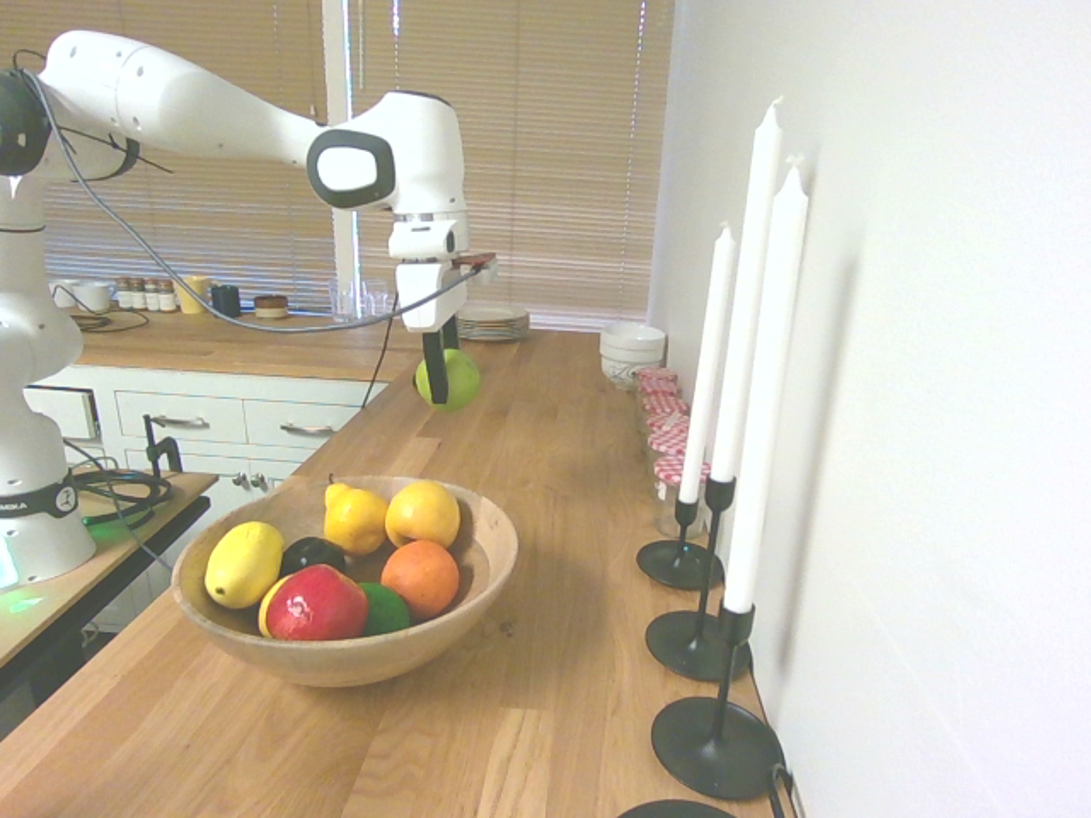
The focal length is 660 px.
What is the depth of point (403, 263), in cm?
71.4
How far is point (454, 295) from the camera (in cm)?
81.5
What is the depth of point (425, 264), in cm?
71.0
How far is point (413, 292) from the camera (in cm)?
70.9
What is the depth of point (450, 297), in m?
0.796
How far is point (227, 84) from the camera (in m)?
0.779
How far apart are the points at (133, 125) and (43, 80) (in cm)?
10.8
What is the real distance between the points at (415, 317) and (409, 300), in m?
0.019
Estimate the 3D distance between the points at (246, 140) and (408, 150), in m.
0.247
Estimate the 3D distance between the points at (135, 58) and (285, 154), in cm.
17.7
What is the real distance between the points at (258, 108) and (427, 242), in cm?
31.5
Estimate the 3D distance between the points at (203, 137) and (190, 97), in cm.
4.4
